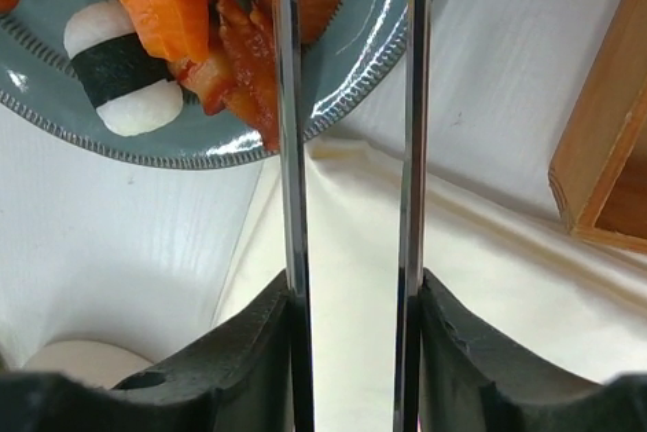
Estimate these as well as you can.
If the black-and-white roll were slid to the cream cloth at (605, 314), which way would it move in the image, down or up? down
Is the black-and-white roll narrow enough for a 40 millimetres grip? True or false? true
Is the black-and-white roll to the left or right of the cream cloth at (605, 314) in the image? left
